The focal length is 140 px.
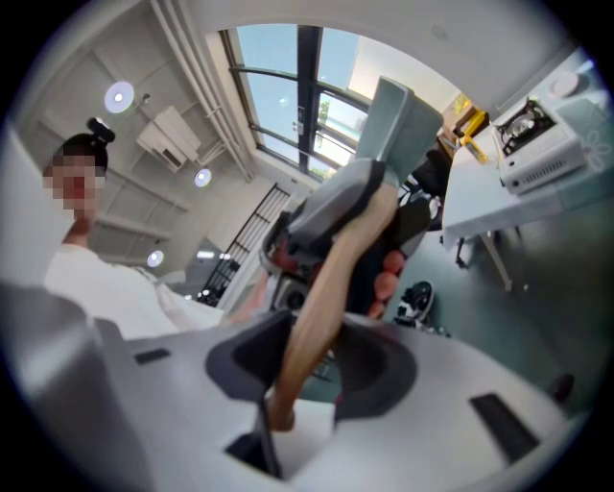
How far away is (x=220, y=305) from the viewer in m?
4.630

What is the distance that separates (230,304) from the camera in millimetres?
4694

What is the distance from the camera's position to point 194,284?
189.64 inches

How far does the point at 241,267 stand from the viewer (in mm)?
4812

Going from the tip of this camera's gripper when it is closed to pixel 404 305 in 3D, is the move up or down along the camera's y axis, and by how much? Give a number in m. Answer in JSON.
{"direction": "down", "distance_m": 0.489}

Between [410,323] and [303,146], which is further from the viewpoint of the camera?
[303,146]

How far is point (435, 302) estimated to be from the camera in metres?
0.934

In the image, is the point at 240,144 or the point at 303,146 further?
the point at 240,144

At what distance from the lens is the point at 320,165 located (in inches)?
136.21

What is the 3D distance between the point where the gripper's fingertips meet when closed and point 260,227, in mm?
5271

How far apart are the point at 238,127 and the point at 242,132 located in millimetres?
184

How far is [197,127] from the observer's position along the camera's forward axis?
2.749 m

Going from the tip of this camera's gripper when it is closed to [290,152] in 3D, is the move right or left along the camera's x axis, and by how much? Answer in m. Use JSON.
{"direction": "left", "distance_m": 0.535}

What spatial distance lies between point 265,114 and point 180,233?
531.4cm

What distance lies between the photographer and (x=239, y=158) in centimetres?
408.6

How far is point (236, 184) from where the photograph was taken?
5.163 m

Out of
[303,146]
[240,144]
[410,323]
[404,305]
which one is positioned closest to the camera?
[410,323]

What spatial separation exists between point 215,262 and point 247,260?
144.2 centimetres

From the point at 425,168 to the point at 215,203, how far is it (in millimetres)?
6256

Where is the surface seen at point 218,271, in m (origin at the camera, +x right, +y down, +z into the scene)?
(-3.480, 1.072, 4.960)

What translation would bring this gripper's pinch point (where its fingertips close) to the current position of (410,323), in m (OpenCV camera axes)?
(0.798, 0.576, 0.817)

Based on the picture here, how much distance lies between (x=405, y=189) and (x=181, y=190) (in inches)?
265.05

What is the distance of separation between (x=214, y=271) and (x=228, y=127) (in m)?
4.849

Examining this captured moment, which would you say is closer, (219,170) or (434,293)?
(434,293)

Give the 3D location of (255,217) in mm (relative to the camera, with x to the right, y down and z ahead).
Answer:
(-1966, -939, 5077)

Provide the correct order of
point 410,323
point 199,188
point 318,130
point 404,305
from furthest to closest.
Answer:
point 199,188, point 318,130, point 404,305, point 410,323

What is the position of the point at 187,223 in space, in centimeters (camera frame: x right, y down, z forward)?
(-489.8, -80.1, 480.4)
